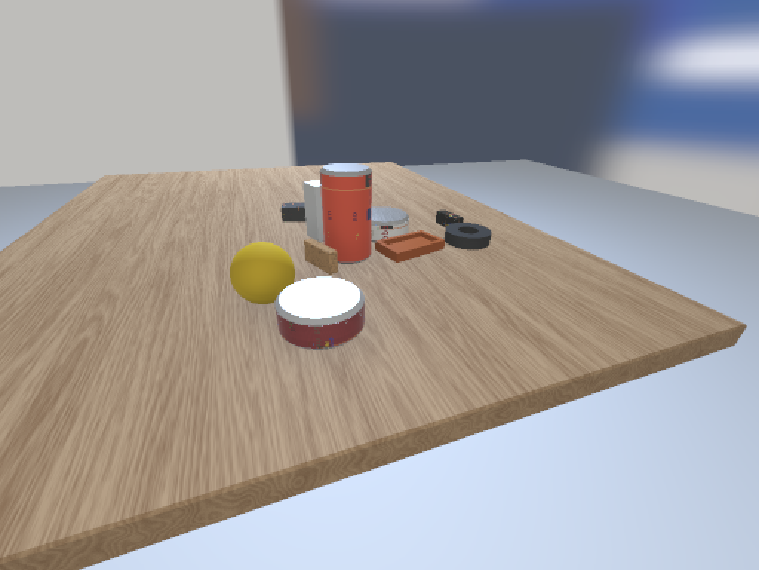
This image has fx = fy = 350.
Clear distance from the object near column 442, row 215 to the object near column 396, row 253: 3 inches
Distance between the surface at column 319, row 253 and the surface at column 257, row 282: 5 inches
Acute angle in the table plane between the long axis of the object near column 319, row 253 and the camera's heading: 43 deg
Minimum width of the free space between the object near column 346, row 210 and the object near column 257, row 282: 3 inches
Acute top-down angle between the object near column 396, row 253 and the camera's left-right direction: 35 deg
